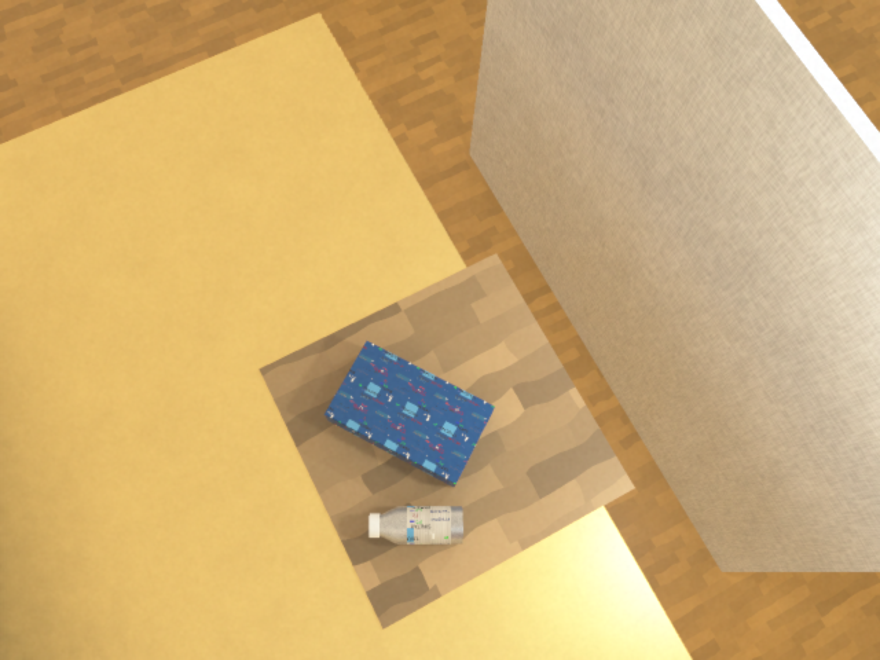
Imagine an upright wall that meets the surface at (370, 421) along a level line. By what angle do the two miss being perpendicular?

0°

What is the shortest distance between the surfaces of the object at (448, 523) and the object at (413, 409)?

2.5 centimeters

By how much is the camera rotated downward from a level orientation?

73°

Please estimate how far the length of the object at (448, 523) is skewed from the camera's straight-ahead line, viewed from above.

85°

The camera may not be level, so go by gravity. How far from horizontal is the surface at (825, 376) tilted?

90°

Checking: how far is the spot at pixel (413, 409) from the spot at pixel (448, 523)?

15.3 centimeters

